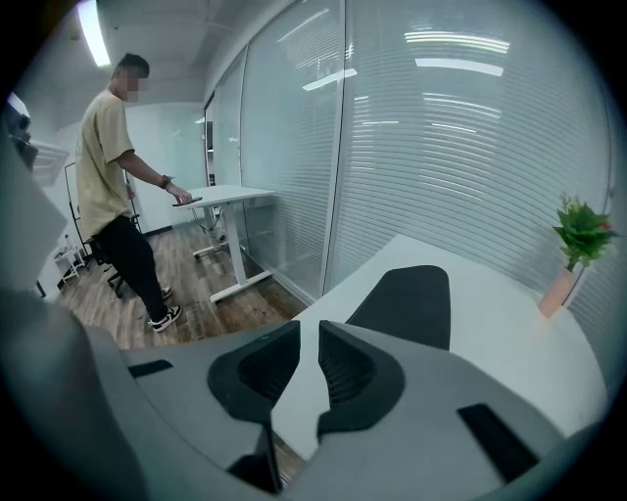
depth from camera for the spot at pixel (251, 244)
Measure in cm. -> 161.1
Which is nearest the camera out of the spot at pixel (354, 179) and the spot at pixel (289, 259)? -> spot at pixel (354, 179)
Estimate depth: the spot at pixel (297, 381). Measure in cm. -> 12.0
